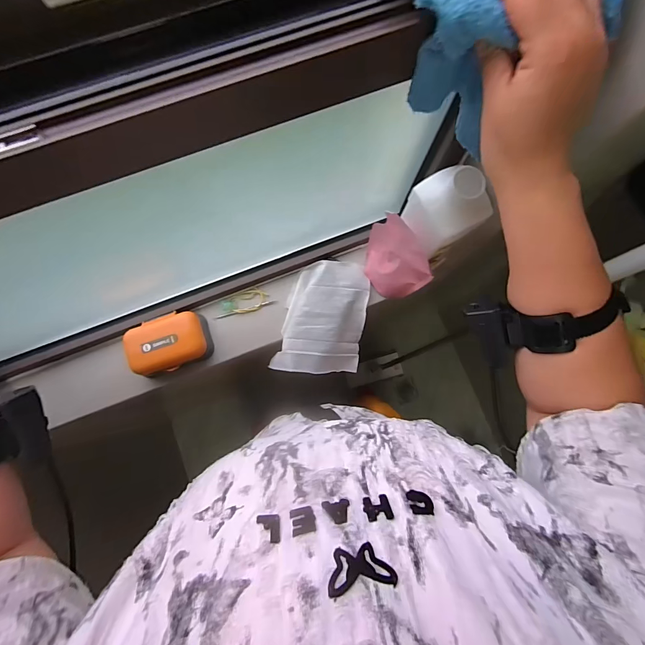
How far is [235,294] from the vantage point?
23.69 inches

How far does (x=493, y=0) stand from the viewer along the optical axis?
212 mm

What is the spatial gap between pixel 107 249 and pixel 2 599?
0.48 meters

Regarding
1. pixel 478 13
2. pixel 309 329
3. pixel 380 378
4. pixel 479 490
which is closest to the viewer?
pixel 478 13

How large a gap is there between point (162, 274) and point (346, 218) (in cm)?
35.2

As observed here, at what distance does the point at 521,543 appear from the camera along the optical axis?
0.21 meters

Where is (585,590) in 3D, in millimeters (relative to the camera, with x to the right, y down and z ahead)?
(144, 146, 189)

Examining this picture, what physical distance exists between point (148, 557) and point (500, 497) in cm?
25.3

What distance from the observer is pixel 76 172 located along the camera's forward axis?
0.44 meters

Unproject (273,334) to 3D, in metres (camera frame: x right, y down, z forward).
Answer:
(-0.083, 0.021, 0.594)

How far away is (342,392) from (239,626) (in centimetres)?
131.0

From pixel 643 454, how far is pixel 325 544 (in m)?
0.25

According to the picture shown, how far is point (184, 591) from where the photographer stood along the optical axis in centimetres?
21.0

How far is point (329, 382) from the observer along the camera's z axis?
148.6 cm

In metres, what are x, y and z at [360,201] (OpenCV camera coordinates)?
(0.063, -0.201, 0.578)

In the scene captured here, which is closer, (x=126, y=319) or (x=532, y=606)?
(x=532, y=606)

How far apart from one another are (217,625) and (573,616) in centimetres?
18.7

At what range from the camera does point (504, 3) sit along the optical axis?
0.21m

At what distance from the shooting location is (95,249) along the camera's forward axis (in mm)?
565

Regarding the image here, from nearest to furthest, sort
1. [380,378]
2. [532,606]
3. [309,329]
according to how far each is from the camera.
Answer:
[532,606] < [309,329] < [380,378]

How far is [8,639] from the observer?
218 millimetres

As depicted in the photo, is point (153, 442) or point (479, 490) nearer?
point (479, 490)
